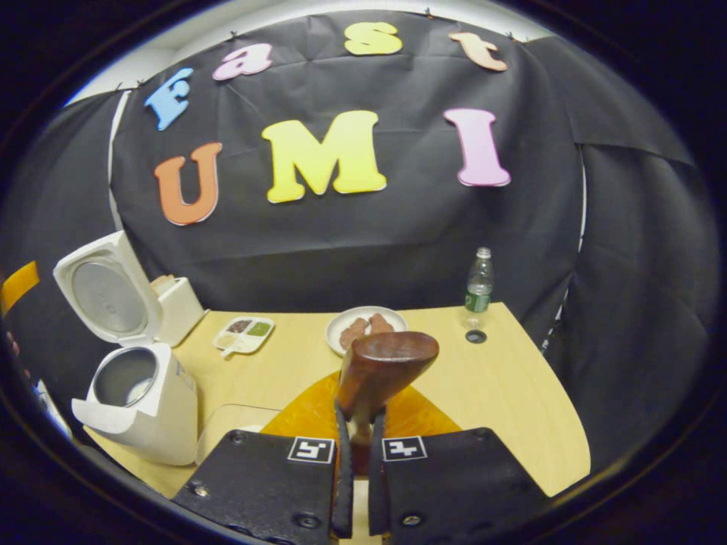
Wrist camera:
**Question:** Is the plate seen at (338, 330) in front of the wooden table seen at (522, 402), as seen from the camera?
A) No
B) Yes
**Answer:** A

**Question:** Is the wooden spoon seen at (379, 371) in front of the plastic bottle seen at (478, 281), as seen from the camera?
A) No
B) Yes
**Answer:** B

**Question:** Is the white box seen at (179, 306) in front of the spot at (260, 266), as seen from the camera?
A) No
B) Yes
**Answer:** B

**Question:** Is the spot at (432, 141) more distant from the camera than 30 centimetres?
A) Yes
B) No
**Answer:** A

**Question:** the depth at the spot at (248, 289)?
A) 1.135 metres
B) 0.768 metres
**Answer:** B

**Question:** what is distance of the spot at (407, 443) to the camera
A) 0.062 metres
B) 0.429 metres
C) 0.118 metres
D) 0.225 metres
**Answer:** A

